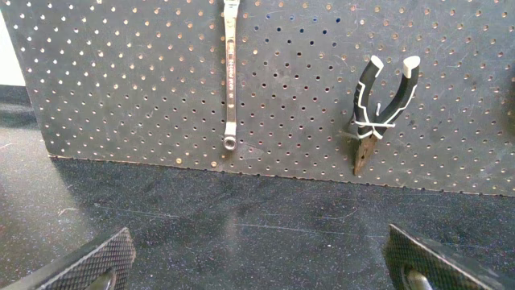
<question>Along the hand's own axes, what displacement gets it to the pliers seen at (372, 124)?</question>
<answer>Shift 12.5 cm to the right, 3.7 cm down and 21.6 cm forward.</answer>
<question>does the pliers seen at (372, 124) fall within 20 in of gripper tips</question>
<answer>yes</answer>
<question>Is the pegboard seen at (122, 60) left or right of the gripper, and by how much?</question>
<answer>Estimate: 18.2 cm to the left.</answer>
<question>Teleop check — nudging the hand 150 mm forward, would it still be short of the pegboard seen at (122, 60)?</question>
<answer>yes</answer>
